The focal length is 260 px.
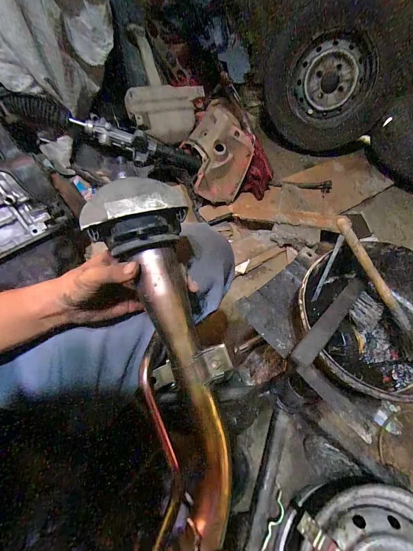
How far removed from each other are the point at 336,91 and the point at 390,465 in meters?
1.313

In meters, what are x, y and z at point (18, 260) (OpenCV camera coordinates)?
(-0.442, -0.038, 0.647)

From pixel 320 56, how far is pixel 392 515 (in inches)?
54.50

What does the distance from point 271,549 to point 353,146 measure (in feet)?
4.696

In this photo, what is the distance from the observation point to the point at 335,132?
1.149 m

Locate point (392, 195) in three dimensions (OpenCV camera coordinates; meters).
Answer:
(0.800, -0.350, 1.060)

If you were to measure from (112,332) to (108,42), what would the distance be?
0.806m

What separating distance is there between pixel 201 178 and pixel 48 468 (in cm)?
87.5

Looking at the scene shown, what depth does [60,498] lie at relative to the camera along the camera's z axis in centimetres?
32.5

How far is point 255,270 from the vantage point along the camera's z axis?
90.4cm

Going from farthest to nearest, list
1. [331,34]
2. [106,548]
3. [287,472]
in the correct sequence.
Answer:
[331,34] → [287,472] → [106,548]

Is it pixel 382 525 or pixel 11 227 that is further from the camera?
pixel 11 227

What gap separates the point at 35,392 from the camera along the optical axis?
355 mm

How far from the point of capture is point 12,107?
76.2cm

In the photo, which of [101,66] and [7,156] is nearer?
[7,156]

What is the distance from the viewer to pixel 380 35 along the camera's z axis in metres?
0.829

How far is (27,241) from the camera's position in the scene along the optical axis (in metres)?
0.643

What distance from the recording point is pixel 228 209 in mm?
930

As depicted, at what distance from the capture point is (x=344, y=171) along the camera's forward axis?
109.4 cm

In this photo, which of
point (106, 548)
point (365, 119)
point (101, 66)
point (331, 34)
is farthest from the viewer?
point (365, 119)

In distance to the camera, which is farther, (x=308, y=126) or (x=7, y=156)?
(x=308, y=126)

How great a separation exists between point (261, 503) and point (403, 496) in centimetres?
26.6

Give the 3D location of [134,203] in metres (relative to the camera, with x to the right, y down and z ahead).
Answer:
(-0.058, -0.060, 0.217)
